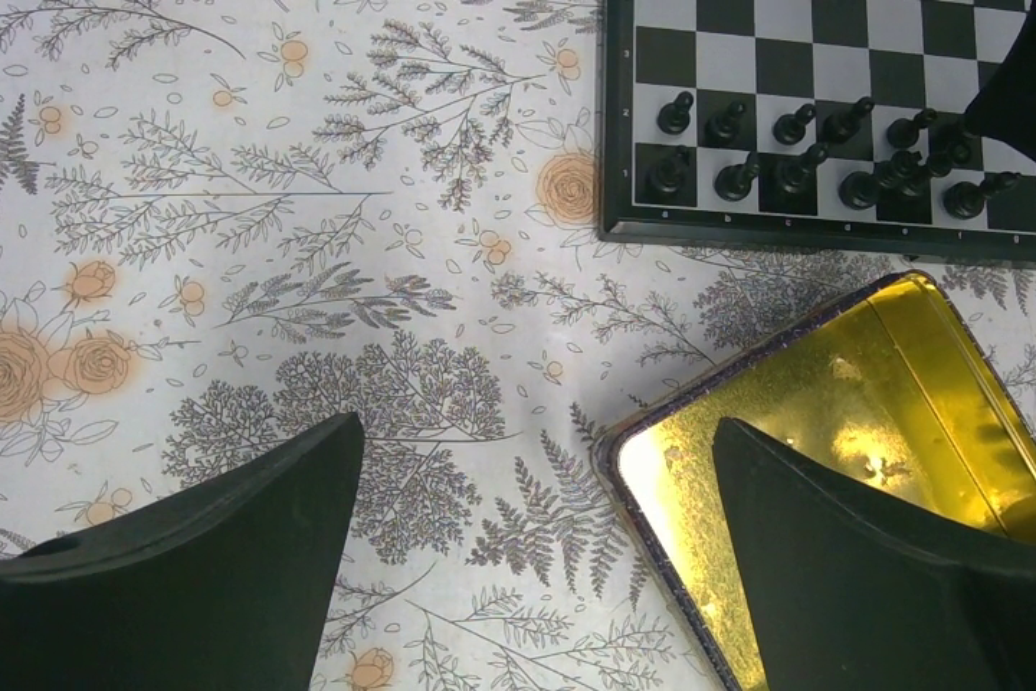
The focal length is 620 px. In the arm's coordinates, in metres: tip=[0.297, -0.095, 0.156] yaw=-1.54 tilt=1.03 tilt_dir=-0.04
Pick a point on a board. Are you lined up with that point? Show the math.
Board: pixel (764, 53)
Spot straight below the gripper: (509, 437)
Error right in the image ≈ 0.128 m
Error up in the image ≈ 0.197 m
Image right, in the arm's axes = (cos(yaw), sin(yaw)) = (cos(-1.54), sin(-1.54)) = (0.031, -1.000)
Image up, in the arm's axes = (-sin(yaw), cos(yaw)) = (1.000, 0.031)
Move = error right * image right + error up * image up = 0.128 * (0.031, -1.000) + 0.197 * (1.000, 0.031) = (0.201, -0.122) m
Goal = tip + move = (0.297, -0.095) + (0.201, -0.122) = (0.498, -0.217) m
Length of the move = sqrt(0.201^2 + (-0.122)^2) = 0.235 m
Lined up (within 0.02 m)? 0.235 >= 0.02, so no
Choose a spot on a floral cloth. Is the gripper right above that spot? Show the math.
Floral cloth: pixel (265, 186)
Spot straight below the gripper: (509, 437)
Error right in the image ≈ -0.120 m
Error up in the image ≈ 0.120 m
Image right, in the arm's axes = (cos(yaw), sin(yaw)) = (cos(-1.54), sin(-1.54)) = (0.031, -1.000)
Image up, in the arm's axes = (-sin(yaw), cos(yaw)) = (1.000, 0.031)
Move = error right * image right + error up * image up = -0.120 * (0.031, -1.000) + 0.120 * (1.000, 0.031) = (0.116, 0.124) m
Goal = tip + move = (0.297, -0.095) + (0.116, 0.124) = (0.413, 0.029) m
Length of the move = sqrt(0.116^2 + 0.124^2) = 0.170 m
Lined up (within 0.02 m)? 0.170 >= 0.02, so no
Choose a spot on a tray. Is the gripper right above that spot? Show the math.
Tray: pixel (871, 387)
Spot straight below the gripper: (509, 437)
Error right in the image ≈ 0.185 m
Error up in the image ≈ 0.026 m
Image right, in the arm's axes = (cos(yaw), sin(yaw)) = (cos(-1.54), sin(-1.54)) = (0.031, -1.000)
Image up, in the arm's axes = (-sin(yaw), cos(yaw)) = (1.000, 0.031)
Move = error right * image right + error up * image up = 0.185 * (0.031, -1.000) + 0.026 * (1.000, 0.031) = (0.032, -0.184) m
Goal = tip + move = (0.297, -0.095) + (0.032, -0.184) = (0.329, -0.279) m
Length of the move = sqrt(0.032^2 + (-0.184)^2) = 0.187 m
Lined up (within 0.02 m)? 0.187 >= 0.02, so no
